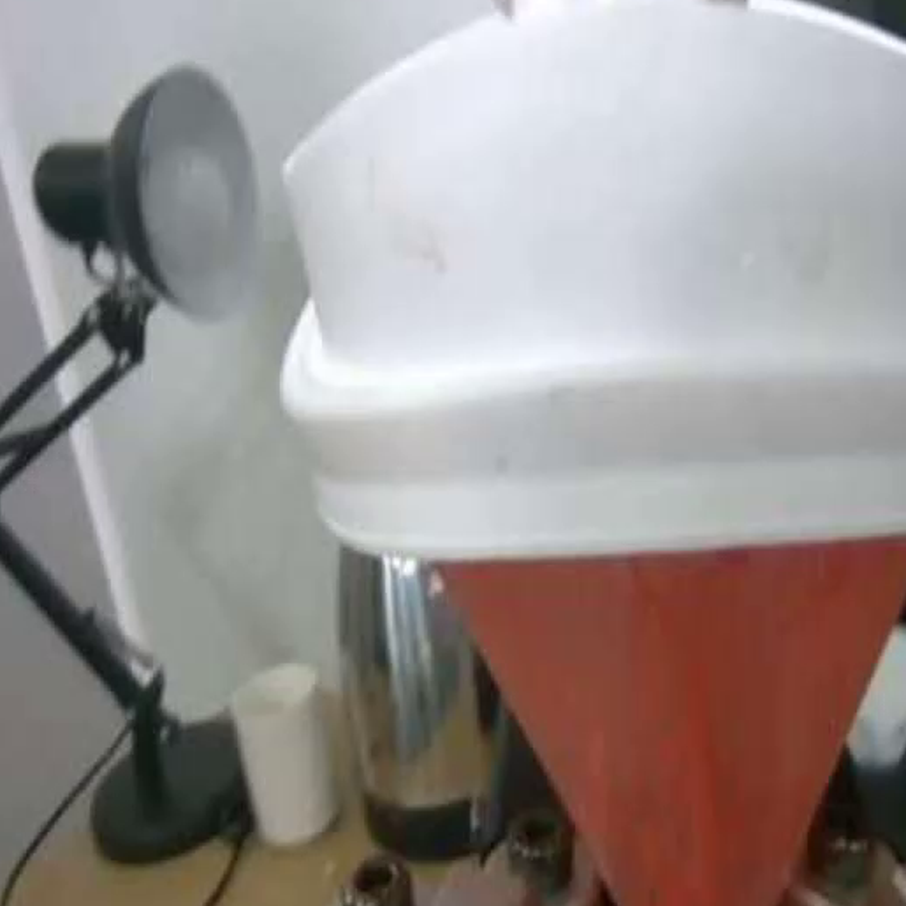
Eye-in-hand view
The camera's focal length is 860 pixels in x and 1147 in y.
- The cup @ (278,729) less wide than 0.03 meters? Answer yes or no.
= no
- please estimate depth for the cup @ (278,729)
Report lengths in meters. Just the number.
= 0.665
